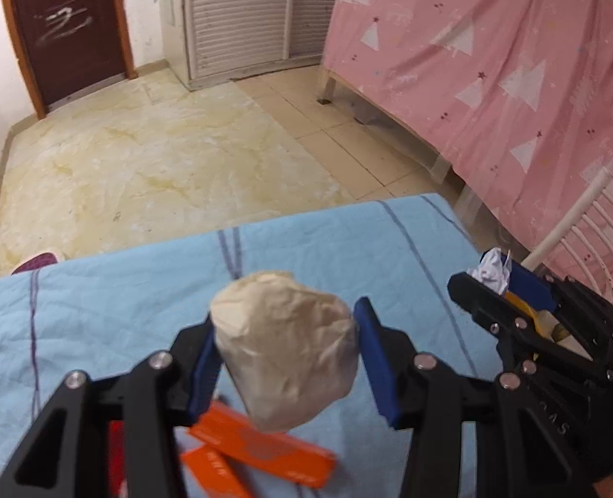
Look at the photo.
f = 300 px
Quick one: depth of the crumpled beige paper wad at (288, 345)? Somewhere near 0.09 metres.
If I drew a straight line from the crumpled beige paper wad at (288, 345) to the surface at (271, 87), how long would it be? Close to 2.09 metres.
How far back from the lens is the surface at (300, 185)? About 1.36 metres.
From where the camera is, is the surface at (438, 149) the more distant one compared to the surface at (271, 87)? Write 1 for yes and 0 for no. 0
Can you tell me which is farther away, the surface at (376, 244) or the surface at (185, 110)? I think the surface at (185, 110).
